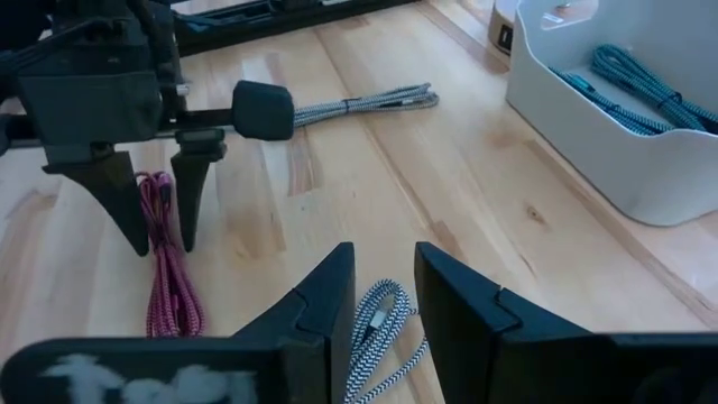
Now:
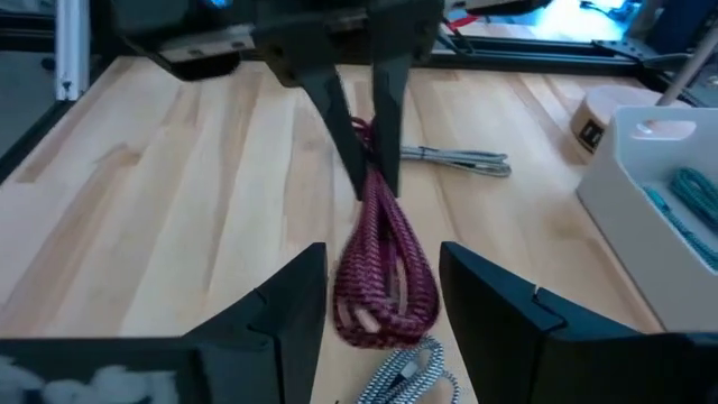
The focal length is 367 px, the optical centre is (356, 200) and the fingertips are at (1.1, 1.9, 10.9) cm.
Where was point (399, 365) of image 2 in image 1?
[369, 314]
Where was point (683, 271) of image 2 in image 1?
[613, 142]
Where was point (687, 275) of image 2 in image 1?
[616, 146]
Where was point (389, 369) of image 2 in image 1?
[360, 320]
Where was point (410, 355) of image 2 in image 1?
[376, 301]
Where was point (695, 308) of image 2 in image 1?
[631, 175]
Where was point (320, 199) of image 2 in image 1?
[254, 177]
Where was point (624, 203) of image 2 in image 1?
[548, 95]
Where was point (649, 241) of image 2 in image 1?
[578, 125]
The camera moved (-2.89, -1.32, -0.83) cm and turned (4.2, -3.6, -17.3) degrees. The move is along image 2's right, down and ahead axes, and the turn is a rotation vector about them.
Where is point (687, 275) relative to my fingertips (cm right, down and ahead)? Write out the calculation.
Same point in image 1: (616, 146)
Lens distortion: small
Corrected for the turn = (616, 146) rotated by (-4.2, 3.6, 17.3) degrees = (652, 258)
Disparity in x = 652 − 687 = -35 px
Pixels from centre = 652 − 356 = 296 px
Depth = (focal length × move right − pixels from centre × move ahead) / disparity = (367 × (-2.89) − 296 × (-0.83)) / (-35) = (-1060.63 − (-245.68)) / (-35) = -814.95 / (-35) = 23.3 cm
Right of the camera ≈ 21.3 cm
Down from the camera ≈ 4.8 cm
From the fingertips = (right, down, depth) − fingertips = (21.3, 4.8, 23.3) − (1.1, 1.9, 10.9) = (20.2, 2.9, 12.4) cm
If I closed now, would that point be between the fingertips? no
